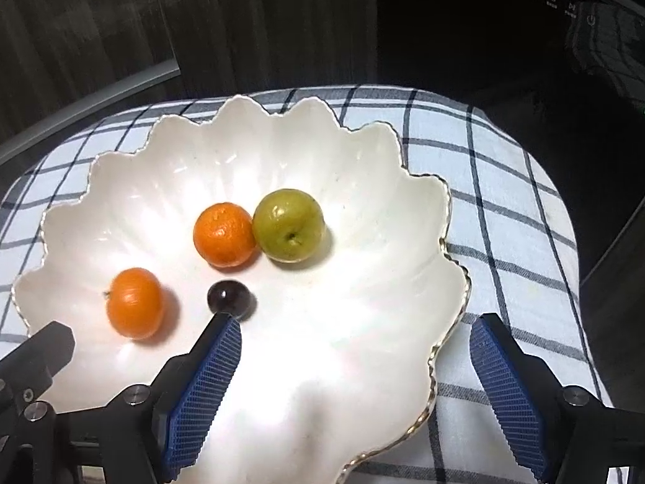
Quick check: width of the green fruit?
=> 46 millimeters
